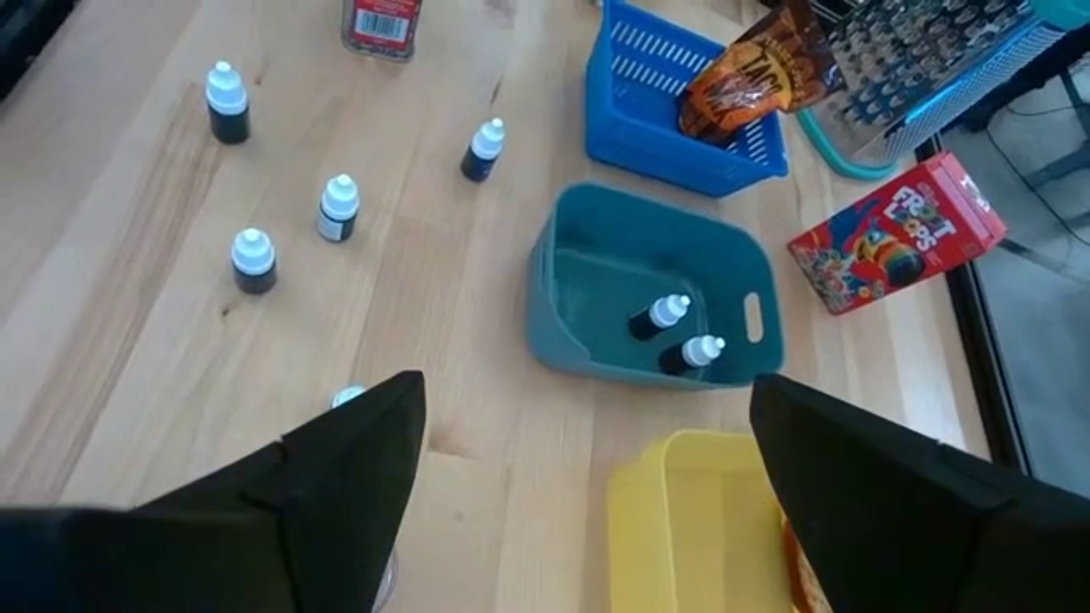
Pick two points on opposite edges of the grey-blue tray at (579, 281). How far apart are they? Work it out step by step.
Physical size ≈ 11.1 cm
Edges: (644, 384), (675, 208)
Size in pixels = sqrt((675 - 644)^2 + (384 - 208)^2) = 179 px
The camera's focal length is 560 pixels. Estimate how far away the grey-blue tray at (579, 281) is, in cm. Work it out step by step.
Distance from the camera = focal length * physical size / size in pixels = 560 * 11.1 / 179 = 34.7 cm
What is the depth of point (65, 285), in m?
0.248
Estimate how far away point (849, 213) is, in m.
0.416
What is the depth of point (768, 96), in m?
0.405
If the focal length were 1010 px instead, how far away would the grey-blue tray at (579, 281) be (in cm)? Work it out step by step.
Distance from the camera = focal length * physical size / size in pixels = 1010 * 11.1 / 179 = 62.6 cm
